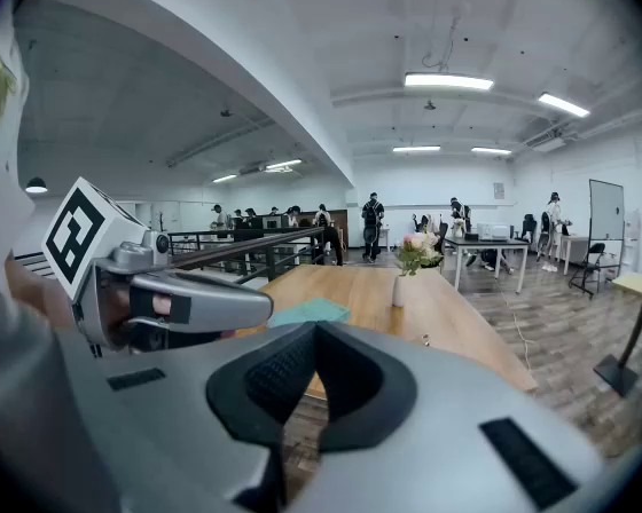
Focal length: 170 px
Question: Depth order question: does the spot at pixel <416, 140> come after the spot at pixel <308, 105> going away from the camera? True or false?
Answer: true

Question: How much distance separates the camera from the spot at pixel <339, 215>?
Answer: 5.68 meters

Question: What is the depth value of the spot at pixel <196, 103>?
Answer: 1.94 meters

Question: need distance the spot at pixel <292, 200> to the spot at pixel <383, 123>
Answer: 3.73 meters

